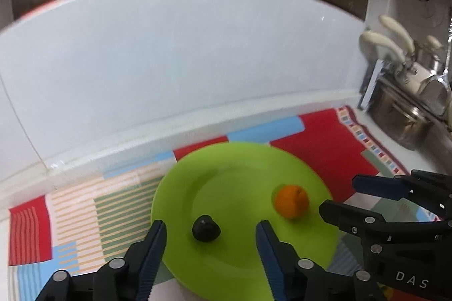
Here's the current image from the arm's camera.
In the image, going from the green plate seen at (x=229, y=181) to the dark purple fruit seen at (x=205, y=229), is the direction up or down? down
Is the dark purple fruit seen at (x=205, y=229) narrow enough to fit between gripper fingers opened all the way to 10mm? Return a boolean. false
